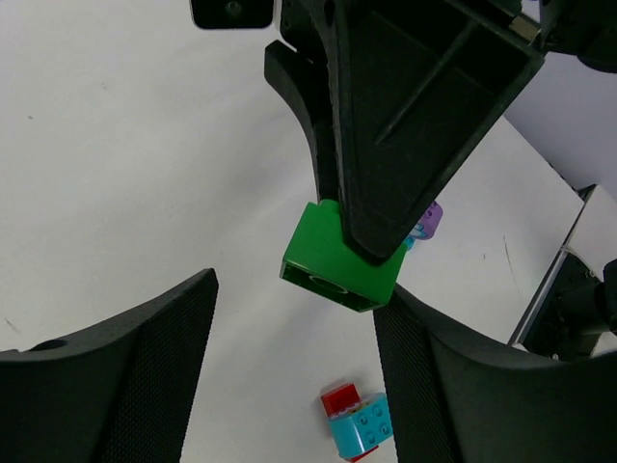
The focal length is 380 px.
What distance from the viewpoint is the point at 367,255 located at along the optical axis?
103 millimetres

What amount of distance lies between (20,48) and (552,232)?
750mm

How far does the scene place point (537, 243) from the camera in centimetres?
57.3

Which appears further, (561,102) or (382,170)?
(561,102)

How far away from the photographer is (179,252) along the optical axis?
382mm

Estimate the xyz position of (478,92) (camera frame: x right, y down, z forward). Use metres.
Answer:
(0.055, -0.046, 0.120)

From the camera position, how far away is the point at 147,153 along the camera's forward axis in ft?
1.338

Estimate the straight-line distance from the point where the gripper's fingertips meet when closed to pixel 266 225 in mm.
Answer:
282

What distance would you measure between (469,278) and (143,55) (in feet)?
1.637

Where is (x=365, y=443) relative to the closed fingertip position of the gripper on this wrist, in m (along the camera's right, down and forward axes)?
(0.056, 0.162, 0.172)

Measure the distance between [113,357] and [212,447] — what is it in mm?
304

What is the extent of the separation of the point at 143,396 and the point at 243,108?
43.2cm

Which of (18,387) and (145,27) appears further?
(145,27)

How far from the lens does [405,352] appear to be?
4.21 inches

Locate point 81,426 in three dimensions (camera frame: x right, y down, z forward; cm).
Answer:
(-4.1, 3.5, 6.8)

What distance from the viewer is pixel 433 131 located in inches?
4.52

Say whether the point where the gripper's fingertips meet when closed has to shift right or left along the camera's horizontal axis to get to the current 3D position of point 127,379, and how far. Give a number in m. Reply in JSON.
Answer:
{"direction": "left", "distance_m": 0.035}

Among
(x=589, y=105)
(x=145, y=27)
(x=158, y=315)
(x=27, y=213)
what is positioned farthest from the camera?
(x=589, y=105)

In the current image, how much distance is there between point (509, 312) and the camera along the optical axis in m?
0.505

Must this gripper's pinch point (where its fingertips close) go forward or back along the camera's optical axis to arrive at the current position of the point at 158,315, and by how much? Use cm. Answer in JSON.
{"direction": "back", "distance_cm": 4.9}

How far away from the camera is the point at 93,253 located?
1.160ft

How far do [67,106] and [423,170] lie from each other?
1.384 feet

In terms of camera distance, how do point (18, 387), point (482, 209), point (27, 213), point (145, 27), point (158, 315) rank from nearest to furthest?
1. point (18, 387)
2. point (158, 315)
3. point (27, 213)
4. point (145, 27)
5. point (482, 209)

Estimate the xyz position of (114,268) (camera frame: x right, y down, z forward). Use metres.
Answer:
(-0.183, 0.033, 0.355)

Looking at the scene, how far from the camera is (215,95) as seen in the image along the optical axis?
466mm

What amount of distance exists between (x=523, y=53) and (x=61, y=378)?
0.139 metres

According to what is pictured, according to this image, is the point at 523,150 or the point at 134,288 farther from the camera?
the point at 523,150
